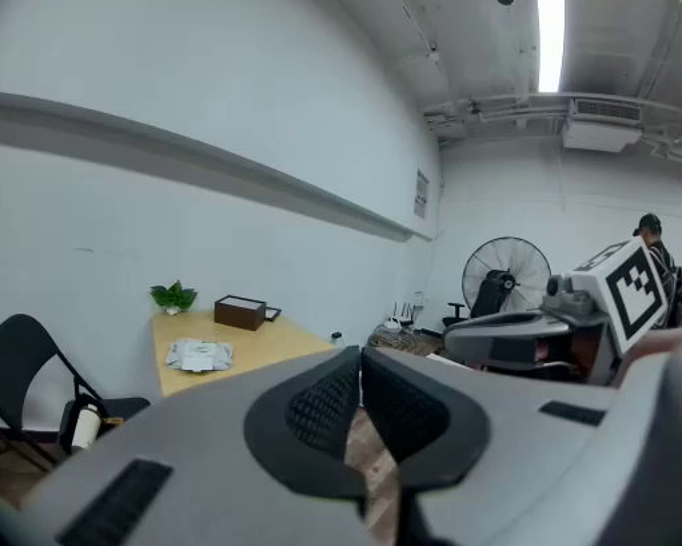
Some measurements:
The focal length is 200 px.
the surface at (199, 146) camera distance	0.69 metres
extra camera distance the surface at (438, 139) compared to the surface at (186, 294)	1.86 metres
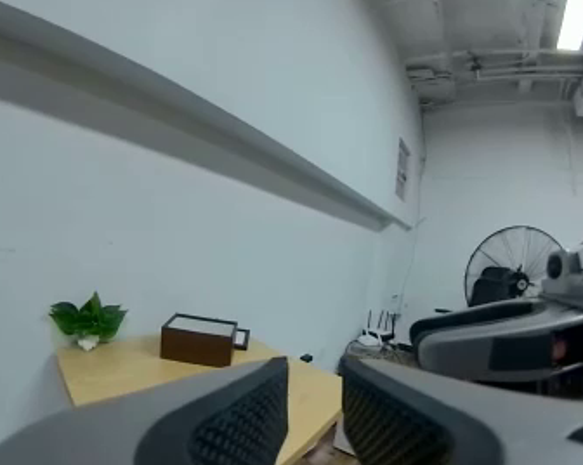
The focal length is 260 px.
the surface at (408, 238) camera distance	2.93 metres
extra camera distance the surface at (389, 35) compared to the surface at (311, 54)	0.91 metres
